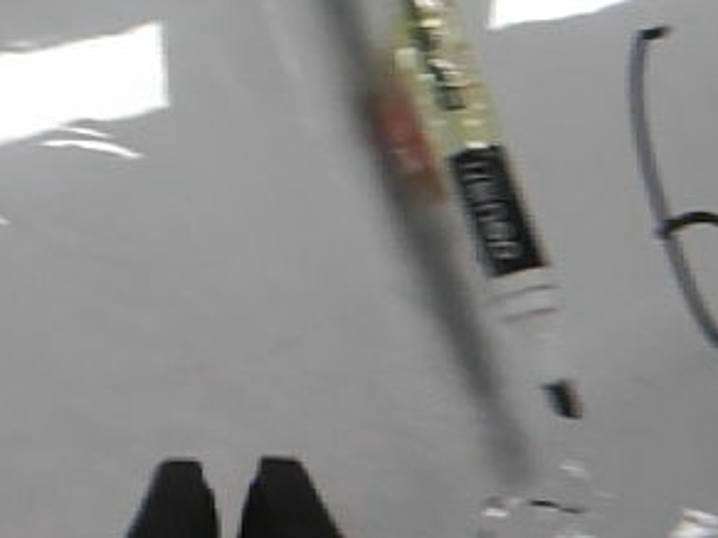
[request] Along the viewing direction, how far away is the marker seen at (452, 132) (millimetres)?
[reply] 276
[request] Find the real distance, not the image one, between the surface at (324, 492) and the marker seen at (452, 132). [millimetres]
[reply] 85
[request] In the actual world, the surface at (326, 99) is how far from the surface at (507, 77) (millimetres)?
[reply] 55
